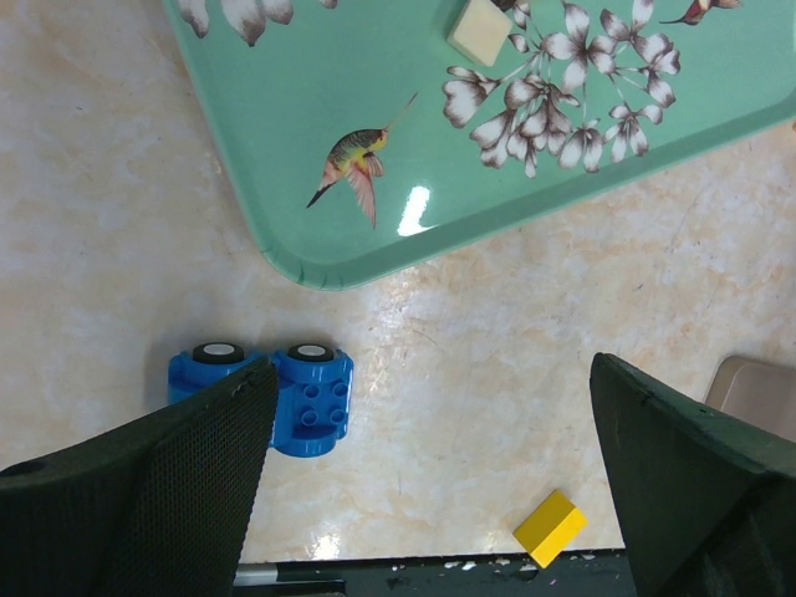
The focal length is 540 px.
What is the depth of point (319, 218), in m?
0.288
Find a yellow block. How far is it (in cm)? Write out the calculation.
Position in the image: (555, 522)
Opposite edges: (527, 551), (574, 505)
Size in the image = √((574 − 527)² + (551 − 505)²) = 66 px
Physical size ≈ 5.0 cm
Depth = focal length × physical size ÷ size in the image = 540 × 5.0 ÷ 66 = 40.9 cm
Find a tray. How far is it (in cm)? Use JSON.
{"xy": [310, 74], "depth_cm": 26.6}
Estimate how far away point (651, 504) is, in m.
0.107
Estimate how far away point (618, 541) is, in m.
0.482
